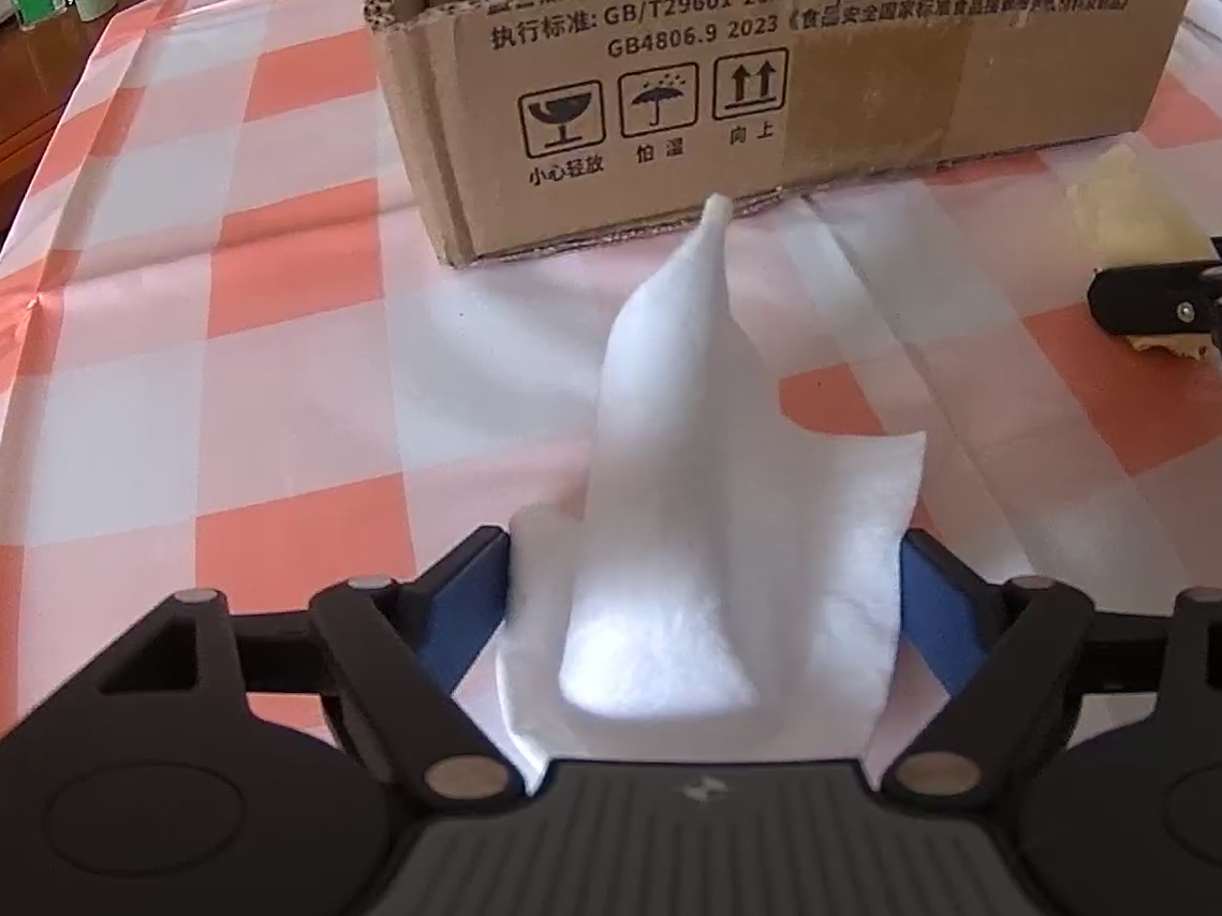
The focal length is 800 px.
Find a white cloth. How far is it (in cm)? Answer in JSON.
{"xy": [715, 612], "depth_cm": 12.0}
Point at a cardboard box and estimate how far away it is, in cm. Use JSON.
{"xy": [572, 114], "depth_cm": 18.2}
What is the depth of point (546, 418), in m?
0.18
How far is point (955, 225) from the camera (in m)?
0.23
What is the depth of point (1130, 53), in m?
0.23
